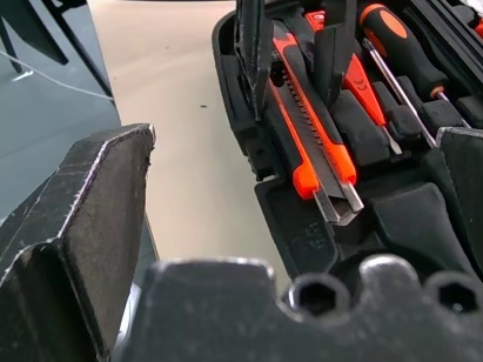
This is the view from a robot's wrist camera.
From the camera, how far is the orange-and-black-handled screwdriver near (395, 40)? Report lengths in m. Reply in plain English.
The distance between the lens and the orange-and-black-handled screwdriver near (395, 40) is 0.287 metres.

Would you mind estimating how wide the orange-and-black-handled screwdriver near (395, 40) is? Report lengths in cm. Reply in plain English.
The estimated width of the orange-and-black-handled screwdriver near (395, 40) is 2.1 centimetres.

